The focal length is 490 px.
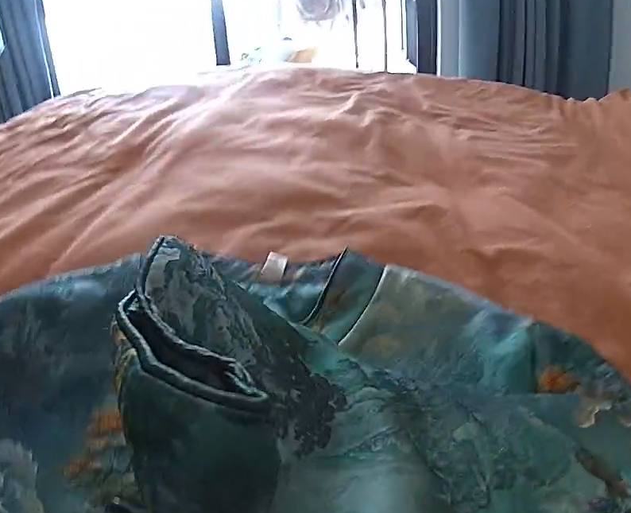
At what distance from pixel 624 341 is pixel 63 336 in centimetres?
40.1

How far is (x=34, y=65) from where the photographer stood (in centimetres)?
202.7

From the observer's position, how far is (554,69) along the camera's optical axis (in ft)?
6.202

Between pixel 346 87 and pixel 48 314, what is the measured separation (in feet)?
2.884

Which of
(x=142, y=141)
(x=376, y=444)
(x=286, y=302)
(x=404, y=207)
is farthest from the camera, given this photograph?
(x=142, y=141)

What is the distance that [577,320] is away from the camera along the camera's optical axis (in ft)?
1.104

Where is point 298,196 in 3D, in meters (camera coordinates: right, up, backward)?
(-0.015, 0.059, -0.472)

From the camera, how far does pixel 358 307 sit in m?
0.296

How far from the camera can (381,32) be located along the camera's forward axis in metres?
2.327

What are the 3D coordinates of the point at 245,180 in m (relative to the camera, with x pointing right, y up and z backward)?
(-0.070, 0.081, -0.505)

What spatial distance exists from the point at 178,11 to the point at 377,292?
7.746ft

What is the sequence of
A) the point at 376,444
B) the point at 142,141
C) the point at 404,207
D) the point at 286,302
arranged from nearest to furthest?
1. the point at 376,444
2. the point at 286,302
3. the point at 404,207
4. the point at 142,141

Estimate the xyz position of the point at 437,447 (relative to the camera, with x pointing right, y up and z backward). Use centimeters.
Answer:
(5.9, -8.4, -20.6)

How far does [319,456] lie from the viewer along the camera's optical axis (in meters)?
0.202

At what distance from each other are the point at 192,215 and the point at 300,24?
2.283m

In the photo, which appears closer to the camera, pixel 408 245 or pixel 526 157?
pixel 408 245

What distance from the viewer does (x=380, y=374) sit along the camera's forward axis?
0.249m

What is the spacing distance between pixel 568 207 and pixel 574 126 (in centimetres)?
52.4

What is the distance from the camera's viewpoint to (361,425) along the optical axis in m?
0.217

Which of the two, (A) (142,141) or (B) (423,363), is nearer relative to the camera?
(B) (423,363)

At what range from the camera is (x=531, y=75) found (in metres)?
1.912

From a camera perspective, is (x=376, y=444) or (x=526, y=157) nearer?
(x=376, y=444)

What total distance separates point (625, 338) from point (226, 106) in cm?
71.9
